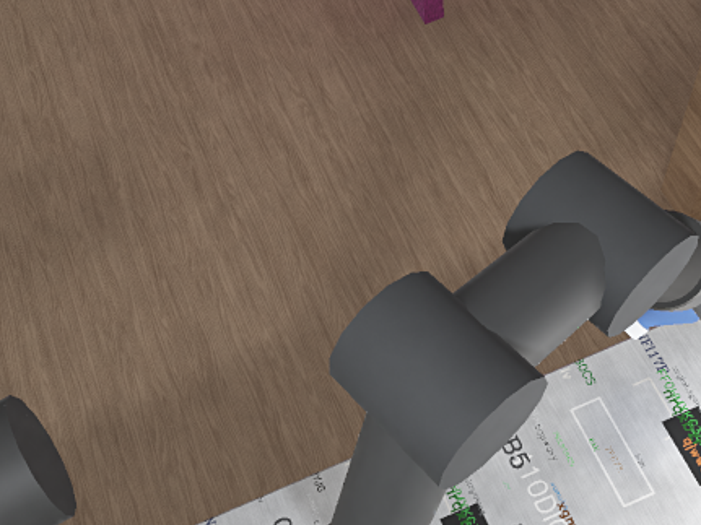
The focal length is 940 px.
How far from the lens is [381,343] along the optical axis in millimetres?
443

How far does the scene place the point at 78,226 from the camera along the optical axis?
218.2cm

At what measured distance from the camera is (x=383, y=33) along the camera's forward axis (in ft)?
7.705

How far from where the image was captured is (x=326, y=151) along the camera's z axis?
7.215ft

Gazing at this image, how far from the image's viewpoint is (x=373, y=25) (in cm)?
236.5

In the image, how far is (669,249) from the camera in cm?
49.1

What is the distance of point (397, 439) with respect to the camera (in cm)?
45.0
